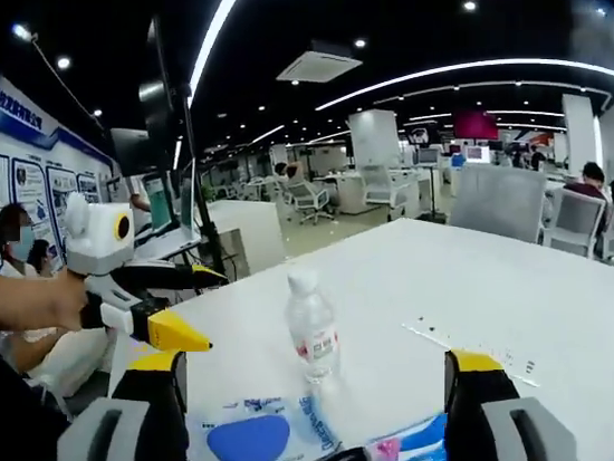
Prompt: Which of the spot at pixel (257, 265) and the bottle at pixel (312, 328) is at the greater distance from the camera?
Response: The spot at pixel (257, 265).

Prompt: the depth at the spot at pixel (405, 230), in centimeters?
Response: Approx. 89.3 centimeters.

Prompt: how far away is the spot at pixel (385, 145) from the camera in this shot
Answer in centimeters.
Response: Approx. 529.0 centimeters.

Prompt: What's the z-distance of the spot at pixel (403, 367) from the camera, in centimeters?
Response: Approx. 29.2 centimeters.

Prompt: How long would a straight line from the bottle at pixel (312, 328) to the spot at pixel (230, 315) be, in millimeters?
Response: Approx. 324 millimeters.

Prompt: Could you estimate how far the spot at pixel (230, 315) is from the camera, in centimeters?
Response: Approx. 51.1 centimeters.

